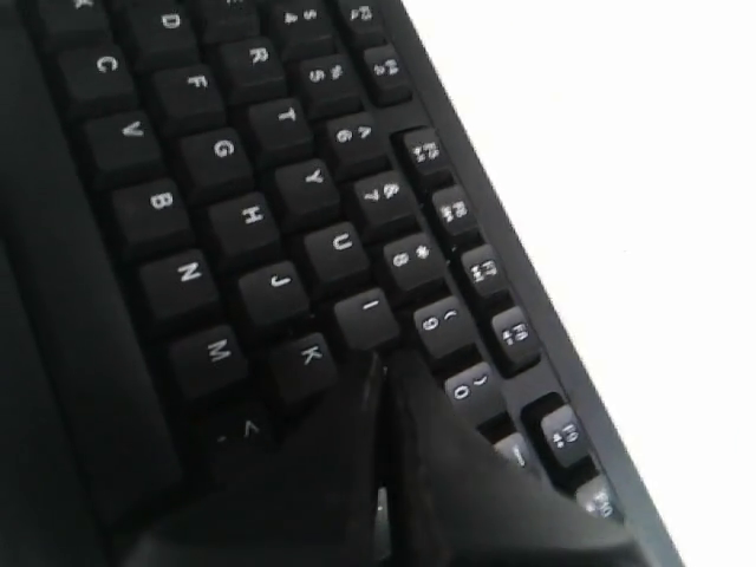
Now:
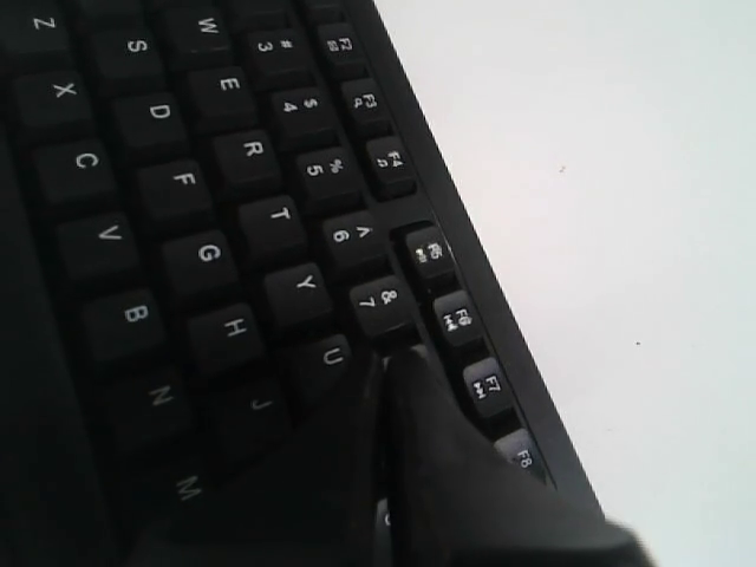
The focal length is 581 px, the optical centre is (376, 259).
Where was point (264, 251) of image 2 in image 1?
[272, 144]
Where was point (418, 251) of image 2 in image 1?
[416, 149]
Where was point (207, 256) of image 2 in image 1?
[220, 148]
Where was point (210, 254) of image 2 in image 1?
[223, 146]
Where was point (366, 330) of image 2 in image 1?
[371, 217]
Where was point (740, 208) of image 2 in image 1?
[719, 134]
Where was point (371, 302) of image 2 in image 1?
[374, 193]
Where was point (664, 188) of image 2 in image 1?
[647, 114]
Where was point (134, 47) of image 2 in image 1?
out of view
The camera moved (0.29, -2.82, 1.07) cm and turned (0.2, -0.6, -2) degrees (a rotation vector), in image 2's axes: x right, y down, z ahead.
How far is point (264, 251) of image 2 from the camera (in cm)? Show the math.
Same point in image 1: (272, 144)
Lens distortion: small
With the camera's turn undone = (272, 144) rotated by (-0.2, 0.6, 2) degrees = (282, 143)
Parallax in y = 143 - 251 = -108 px
Pixels from centre = 143 - 259 = -116 px
Depth = (focal length × move down - pixels from centre × move ahead) / parallax = (581 × (-2.82) - (-116) × 1.07) / (-108) = (-1638.42 - (-124.12)) / (-108) = -1514.3 / (-108) = 14.0 cm
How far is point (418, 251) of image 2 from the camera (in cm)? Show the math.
Same point in image 1: (416, 149)
Lens distortion: small
With the camera's turn undone = (416, 149) rotated by (-0.2, 0.6, 2) degrees = (426, 153)
Parallax in y = 153 - 251 = -98 px
Pixels from centre = 153 - 259 = -106 px
Depth = (focal length × move down - pixels from centre × move ahead) / parallax = (581 × (-2.82) - (-106) × 1.07) / (-98) = (-1638.42 - (-113.42)) / (-98) = -1525 / (-98) = 15.6 cm
